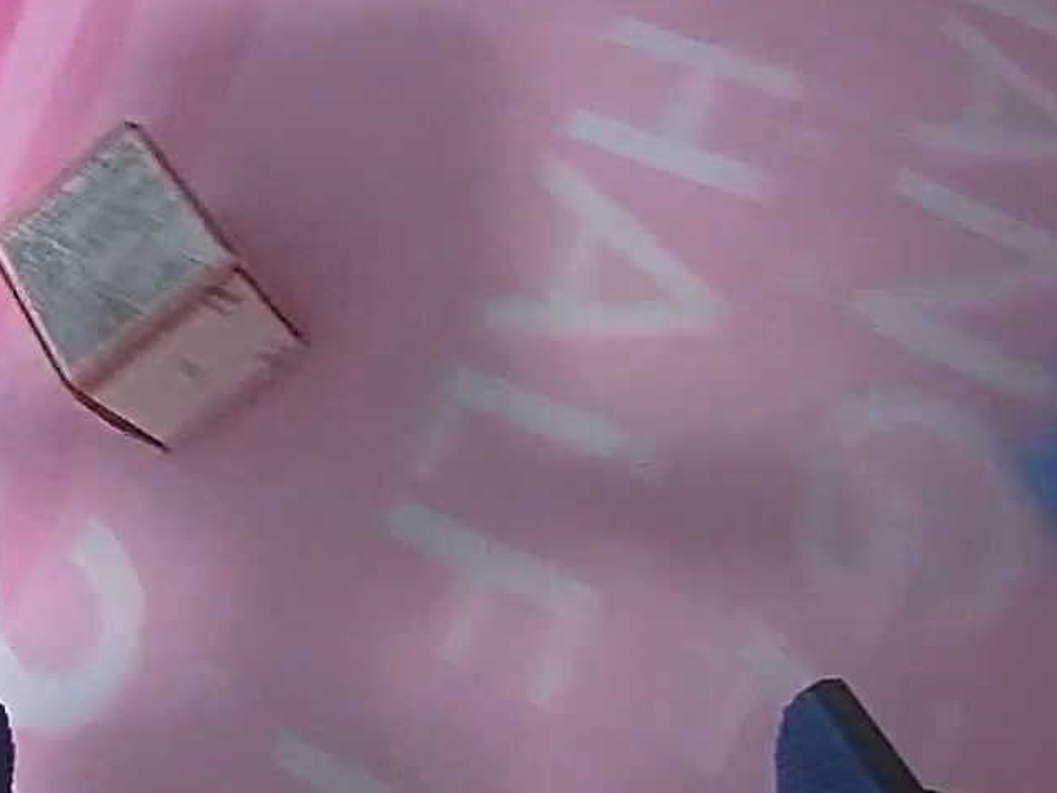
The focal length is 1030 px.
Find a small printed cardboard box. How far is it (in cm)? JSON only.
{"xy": [143, 285], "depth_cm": 18.1}
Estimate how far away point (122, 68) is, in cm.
25.3
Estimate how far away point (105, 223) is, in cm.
18.7
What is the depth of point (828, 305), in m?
0.194
